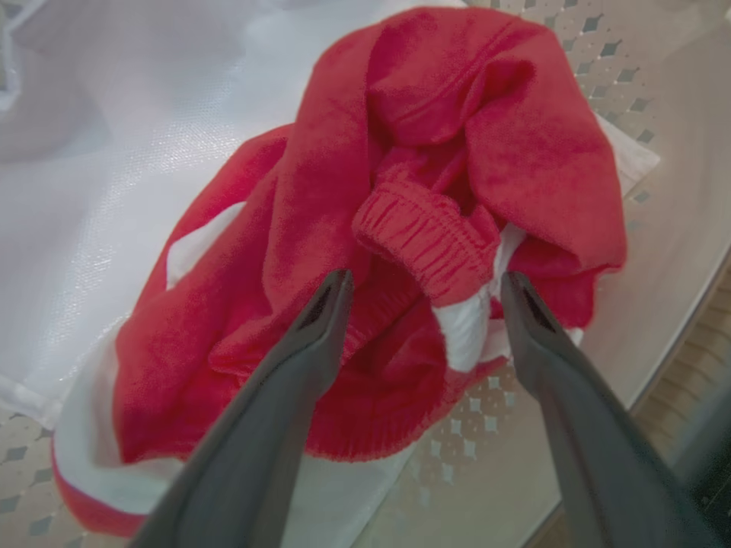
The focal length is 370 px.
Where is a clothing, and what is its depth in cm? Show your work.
Pixel: (462, 114)
Endpoints: (112, 415), (587, 101)
Span in the image = √((587 − 112)² + (415 − 101)²) = 569 px
True span ≈ 16.7 cm
Depth = focal length × true span / span in the image = 370 × 16.7 / 569 = 10.9 cm
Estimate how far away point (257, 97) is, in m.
0.178
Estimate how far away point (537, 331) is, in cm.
8.2
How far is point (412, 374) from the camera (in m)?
0.119
